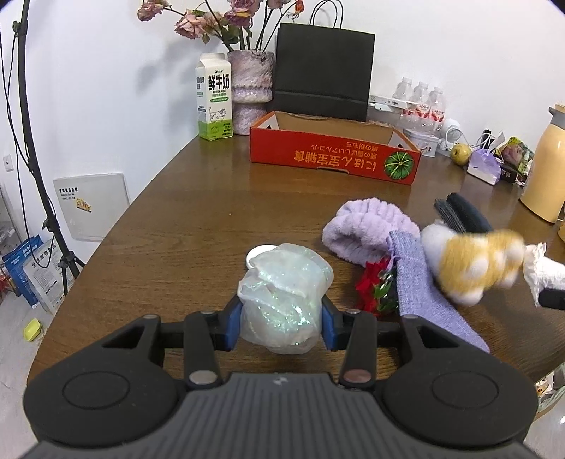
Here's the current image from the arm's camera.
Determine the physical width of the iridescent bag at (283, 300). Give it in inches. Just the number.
1.6

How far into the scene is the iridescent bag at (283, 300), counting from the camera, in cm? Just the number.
12.0

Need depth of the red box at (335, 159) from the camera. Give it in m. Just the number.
0.463

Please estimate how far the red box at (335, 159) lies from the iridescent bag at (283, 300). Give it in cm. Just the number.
39.6

